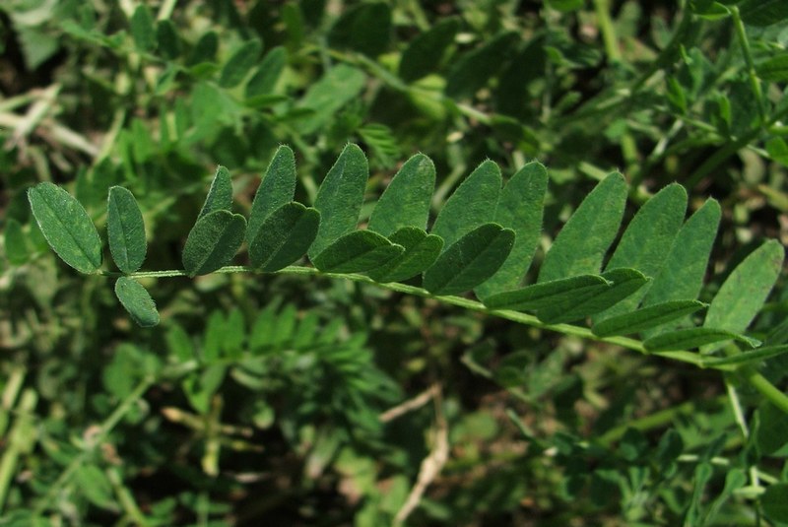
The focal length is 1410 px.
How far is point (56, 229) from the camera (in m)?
0.185
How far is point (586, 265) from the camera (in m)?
0.212
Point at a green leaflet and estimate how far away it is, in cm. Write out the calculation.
Pixel: (522, 224)
Opposite edges: (500, 292), (535, 162)
Span in the image = sqrt((535 - 500)**2 + (292 - 162)**2) = 135 px
Real span ~ 2.0 cm
Distance from the camera = focal length * real span / span in the image = 1410 * 2.0 / 135 = 20.9 cm
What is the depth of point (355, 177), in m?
0.198
